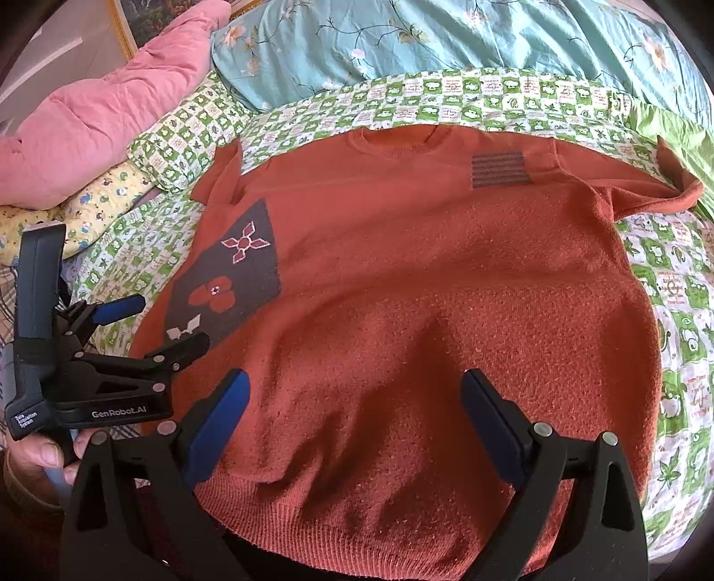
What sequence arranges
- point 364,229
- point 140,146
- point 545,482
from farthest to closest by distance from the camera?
1. point 140,146
2. point 364,229
3. point 545,482

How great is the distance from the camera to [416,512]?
0.102 metres

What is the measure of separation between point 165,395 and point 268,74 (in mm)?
751

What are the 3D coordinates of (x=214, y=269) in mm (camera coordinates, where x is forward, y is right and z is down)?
(281, -157, -28)

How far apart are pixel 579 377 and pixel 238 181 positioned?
20.53 inches

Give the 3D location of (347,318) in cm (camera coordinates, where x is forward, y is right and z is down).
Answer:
(18.5, -0.5, 1.7)

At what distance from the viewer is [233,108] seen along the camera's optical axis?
0.588 meters

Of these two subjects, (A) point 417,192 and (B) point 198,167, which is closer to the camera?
(A) point 417,192

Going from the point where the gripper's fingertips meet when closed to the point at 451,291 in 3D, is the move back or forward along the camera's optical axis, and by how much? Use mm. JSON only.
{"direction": "forward", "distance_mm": 34}

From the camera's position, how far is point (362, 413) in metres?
0.152

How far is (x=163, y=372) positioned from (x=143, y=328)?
0.194 m

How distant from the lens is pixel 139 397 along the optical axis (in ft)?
0.327

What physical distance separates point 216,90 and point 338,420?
841 mm

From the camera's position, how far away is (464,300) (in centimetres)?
15.5

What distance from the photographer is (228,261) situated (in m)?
0.285

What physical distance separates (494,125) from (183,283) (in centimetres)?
50.7

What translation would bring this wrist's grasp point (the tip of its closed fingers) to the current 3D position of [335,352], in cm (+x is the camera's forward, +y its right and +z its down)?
(4.7, -1.3, 0.2)

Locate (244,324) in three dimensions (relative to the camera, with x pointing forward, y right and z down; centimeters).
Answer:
(21.8, -9.3, 2.5)

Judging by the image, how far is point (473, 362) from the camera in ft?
0.436

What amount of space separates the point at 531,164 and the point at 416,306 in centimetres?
25.0

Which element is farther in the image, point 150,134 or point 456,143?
point 150,134

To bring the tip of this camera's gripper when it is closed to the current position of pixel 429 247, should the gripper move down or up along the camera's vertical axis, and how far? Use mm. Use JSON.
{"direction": "up", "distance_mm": 75}

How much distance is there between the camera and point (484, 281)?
162mm

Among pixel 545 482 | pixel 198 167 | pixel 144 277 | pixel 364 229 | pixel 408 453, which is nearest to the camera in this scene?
pixel 545 482

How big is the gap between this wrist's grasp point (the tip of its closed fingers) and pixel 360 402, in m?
0.040

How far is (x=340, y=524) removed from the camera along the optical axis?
11.1 centimetres

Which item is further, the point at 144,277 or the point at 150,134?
the point at 150,134
